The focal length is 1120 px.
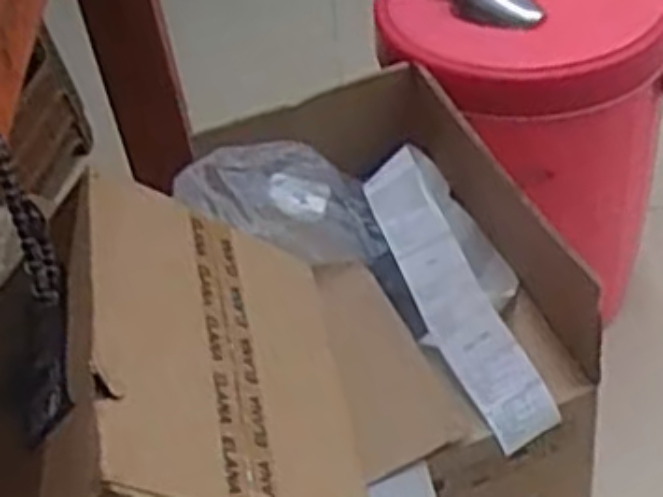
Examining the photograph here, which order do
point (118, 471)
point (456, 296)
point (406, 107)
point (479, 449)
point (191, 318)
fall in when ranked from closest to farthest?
point (118, 471)
point (191, 318)
point (479, 449)
point (456, 296)
point (406, 107)

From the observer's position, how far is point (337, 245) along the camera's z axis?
3.771 ft

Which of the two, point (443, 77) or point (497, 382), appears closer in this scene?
point (497, 382)

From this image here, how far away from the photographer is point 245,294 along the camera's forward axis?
969 mm

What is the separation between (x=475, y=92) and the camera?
4.075 feet

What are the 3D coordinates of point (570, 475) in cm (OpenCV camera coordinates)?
(23.3, 22.1, 107.8)

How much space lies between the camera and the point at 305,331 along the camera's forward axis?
1.009 meters

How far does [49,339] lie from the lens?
0.915 metres

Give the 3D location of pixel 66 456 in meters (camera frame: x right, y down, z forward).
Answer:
(-0.181, 0.143, 0.770)

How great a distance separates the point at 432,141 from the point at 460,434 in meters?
0.387

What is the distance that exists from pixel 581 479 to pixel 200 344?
438 millimetres

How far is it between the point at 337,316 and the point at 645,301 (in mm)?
835

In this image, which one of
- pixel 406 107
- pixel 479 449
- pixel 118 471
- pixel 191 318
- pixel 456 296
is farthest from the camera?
pixel 406 107

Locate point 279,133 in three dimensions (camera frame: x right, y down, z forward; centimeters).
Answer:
(-5.5, -12.2, 119.9)

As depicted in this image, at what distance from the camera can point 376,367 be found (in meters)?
1.041

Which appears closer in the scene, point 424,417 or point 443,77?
point 424,417

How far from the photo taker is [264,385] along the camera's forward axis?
0.916 meters

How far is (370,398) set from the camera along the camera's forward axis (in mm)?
1007

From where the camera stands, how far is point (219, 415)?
831 millimetres

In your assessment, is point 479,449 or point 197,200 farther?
point 197,200

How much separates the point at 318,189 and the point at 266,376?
27.8cm

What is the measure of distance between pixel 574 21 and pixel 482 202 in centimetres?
22.6

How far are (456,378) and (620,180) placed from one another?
387 mm
